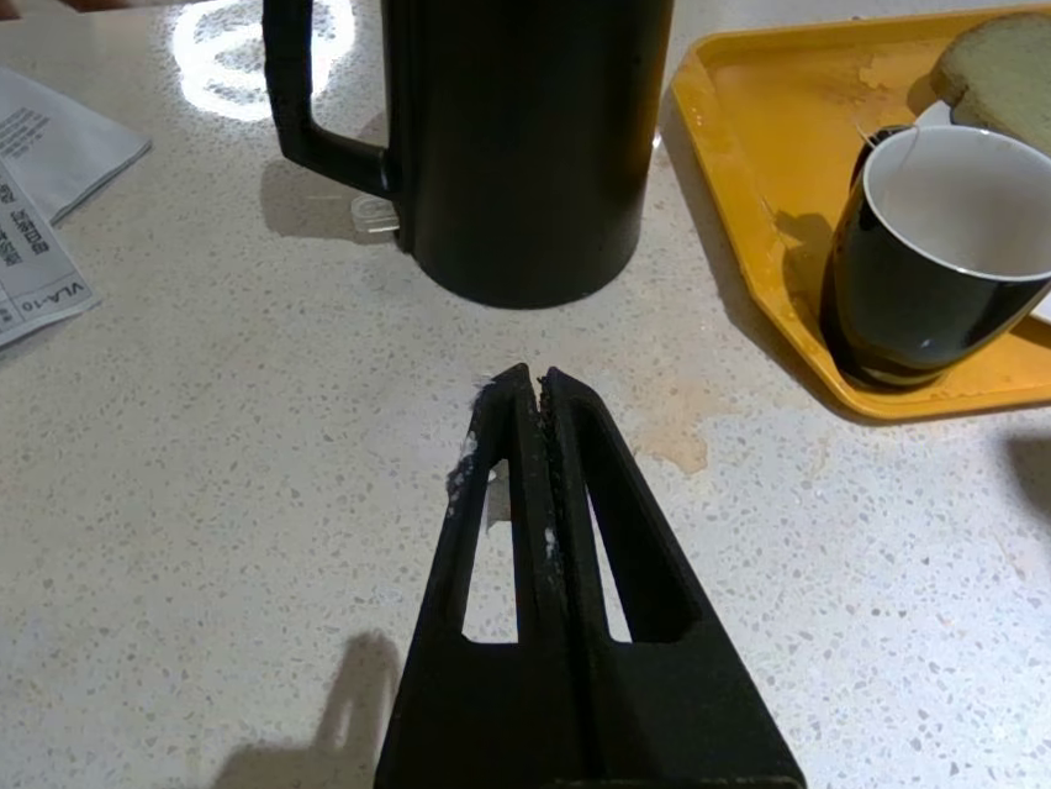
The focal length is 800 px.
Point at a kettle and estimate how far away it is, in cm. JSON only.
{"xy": [523, 137], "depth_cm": 33.6}
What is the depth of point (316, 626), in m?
0.335
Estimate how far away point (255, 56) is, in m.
0.537
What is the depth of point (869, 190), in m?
0.328
